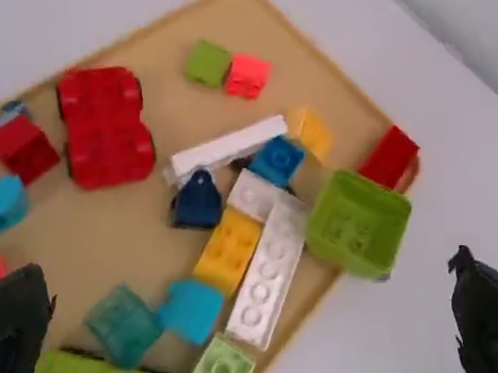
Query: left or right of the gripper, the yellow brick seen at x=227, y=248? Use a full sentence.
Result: The side of the gripper that the yellow brick seen at x=227, y=248 is on is the left.
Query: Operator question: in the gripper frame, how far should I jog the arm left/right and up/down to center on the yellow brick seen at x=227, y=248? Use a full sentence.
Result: In the end effector's frame, pointing the fingers straight at the yellow brick seen at x=227, y=248 calls for a shift of 2 centimetres left and 13 centimetres down.
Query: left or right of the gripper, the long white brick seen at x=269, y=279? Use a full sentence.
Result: The side of the gripper that the long white brick seen at x=269, y=279 is on is the right.
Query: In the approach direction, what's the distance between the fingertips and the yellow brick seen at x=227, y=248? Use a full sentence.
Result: The yellow brick seen at x=227, y=248 lies ahead of the gripper tips, along the gripper axis, by 16 centimetres.
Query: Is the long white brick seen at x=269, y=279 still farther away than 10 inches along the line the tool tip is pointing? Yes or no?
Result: No.
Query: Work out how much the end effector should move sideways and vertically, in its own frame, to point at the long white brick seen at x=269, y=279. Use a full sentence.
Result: In the gripper's frame, pointing the fingers straight at the long white brick seen at x=269, y=279 calls for a shift of 1 centimetre to the right and 15 centimetres down.
